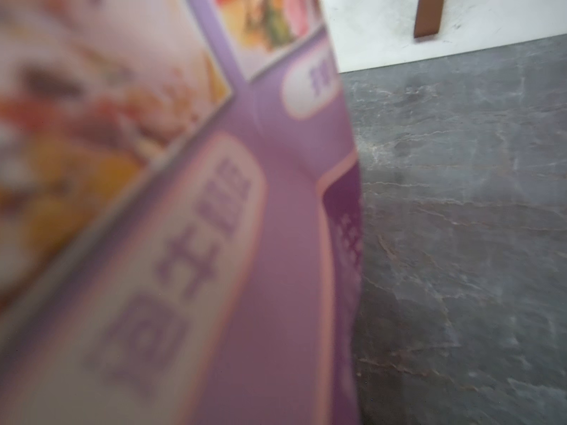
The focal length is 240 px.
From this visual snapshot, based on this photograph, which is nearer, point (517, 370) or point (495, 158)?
point (517, 370)

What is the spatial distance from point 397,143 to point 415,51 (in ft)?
0.39

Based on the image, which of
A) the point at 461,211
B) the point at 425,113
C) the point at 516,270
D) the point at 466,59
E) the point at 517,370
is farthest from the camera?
the point at 466,59

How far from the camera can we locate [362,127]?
24.4cm

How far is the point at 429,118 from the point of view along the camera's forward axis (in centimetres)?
23.0

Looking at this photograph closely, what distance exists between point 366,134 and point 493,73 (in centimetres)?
12.3

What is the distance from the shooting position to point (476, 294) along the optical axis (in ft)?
0.51

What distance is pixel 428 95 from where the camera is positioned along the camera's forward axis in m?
0.24

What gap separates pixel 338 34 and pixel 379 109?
0.09m

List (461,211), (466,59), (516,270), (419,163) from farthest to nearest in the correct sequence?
(466,59) → (419,163) → (461,211) → (516,270)

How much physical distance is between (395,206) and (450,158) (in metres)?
0.06

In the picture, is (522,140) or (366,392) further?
(522,140)

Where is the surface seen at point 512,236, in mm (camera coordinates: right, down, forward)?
(142, 14, 165)

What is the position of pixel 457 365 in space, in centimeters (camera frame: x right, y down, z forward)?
(9.2, 7.7, 13.9)

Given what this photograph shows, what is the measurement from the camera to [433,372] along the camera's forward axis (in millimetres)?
140

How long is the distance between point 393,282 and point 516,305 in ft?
0.20

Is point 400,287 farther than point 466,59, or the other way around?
point 466,59

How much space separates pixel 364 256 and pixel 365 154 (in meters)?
0.09

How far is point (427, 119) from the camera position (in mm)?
230

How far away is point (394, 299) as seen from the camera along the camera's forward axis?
16.1 centimetres

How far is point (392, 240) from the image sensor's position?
0.18 meters

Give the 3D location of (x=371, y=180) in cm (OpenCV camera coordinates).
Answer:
(7.3, -2.5, 21.1)

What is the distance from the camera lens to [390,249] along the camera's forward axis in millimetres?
178
